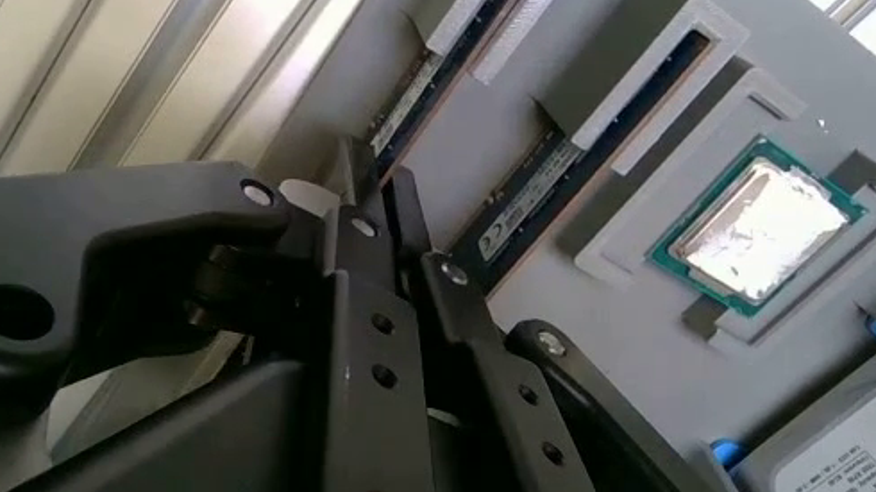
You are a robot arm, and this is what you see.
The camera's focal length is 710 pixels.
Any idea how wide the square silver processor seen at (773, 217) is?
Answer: 3.3cm
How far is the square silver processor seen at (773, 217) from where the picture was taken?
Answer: 16.3cm
